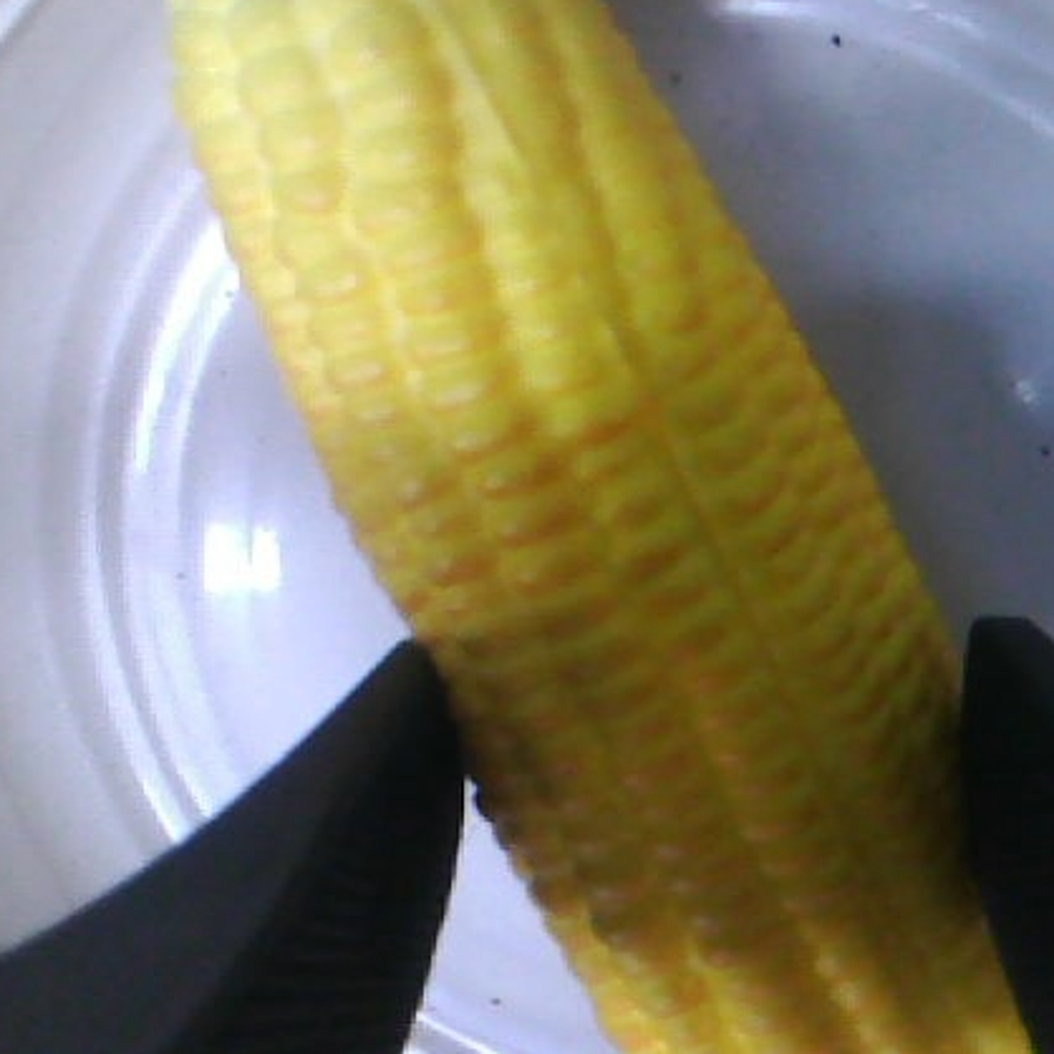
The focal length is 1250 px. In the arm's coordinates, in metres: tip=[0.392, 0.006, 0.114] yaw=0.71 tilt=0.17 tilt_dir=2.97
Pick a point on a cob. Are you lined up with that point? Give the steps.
Cob: pixel (606, 490)
Spot straight below the gripper: (719, 707)
Offset right in the picture ≈ -0.008 m
Offset up in the picture ≈ 0.026 m
Picture right, in the arm's axes = (cos(yaw), sin(yaw)) = (cos(0.71), sin(0.71)) = (0.758, 0.652)
Picture up, in the arm's axes = (-sin(yaw), cos(yaw)) = (-0.652, 0.758)
Move = offset right × picture right + offset up × picture up = -0.008 × (0.758, 0.652) + 0.026 × (-0.652, 0.758) = (-0.023, 0.014) m
New position = tip + move = (0.392, 0.006) + (-0.023, 0.014) = (0.369, 0.020) m
Length of the move = √((-0.023)² + 0.014²) = 0.027 m
Lined up (within 0.02 m)? 0.027 ≥ 0.02, so no
